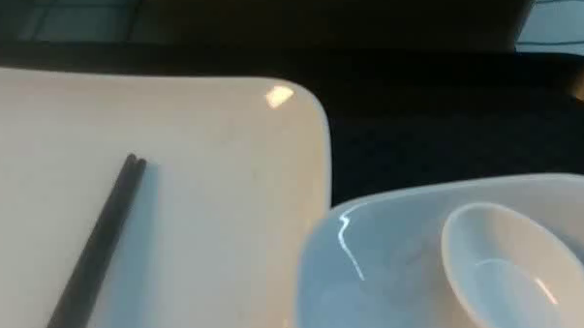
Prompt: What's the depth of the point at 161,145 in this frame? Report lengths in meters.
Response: I'd say 0.378 meters.

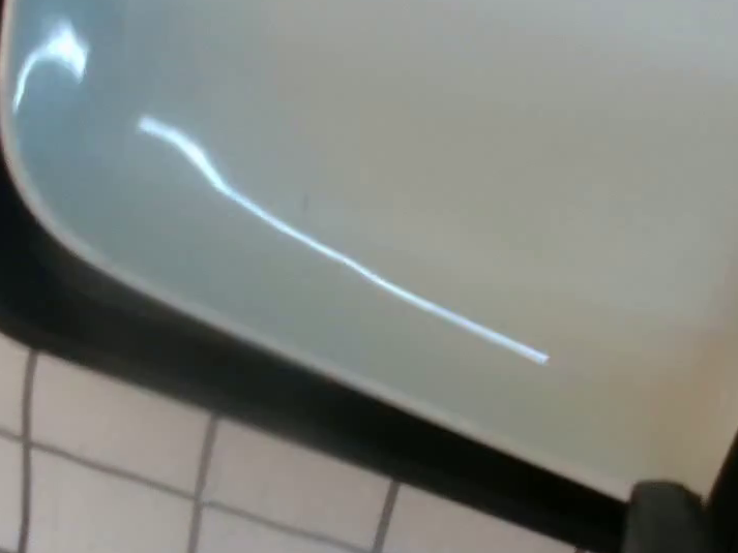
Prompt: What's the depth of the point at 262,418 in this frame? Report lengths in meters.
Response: I'd say 0.225 meters.

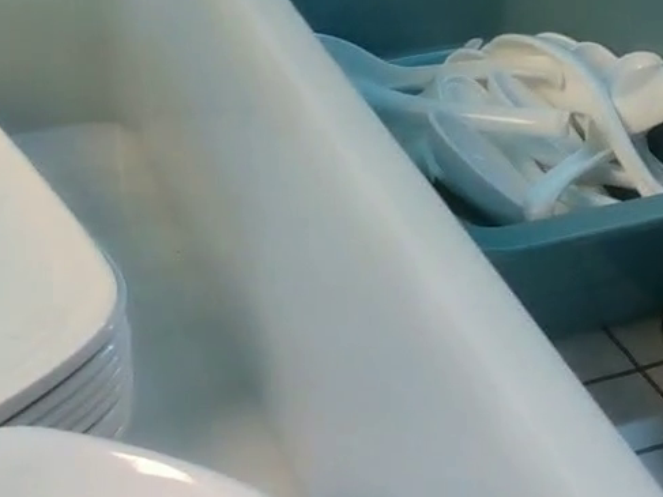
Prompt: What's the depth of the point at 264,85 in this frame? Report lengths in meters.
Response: I'd say 0.416 meters.

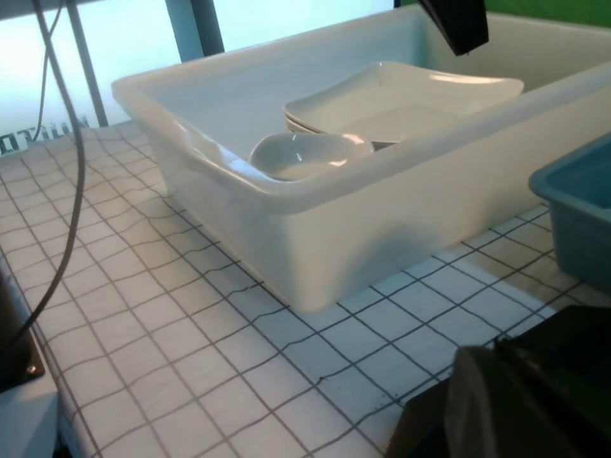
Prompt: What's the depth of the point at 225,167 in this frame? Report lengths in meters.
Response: I'd say 0.467 meters.

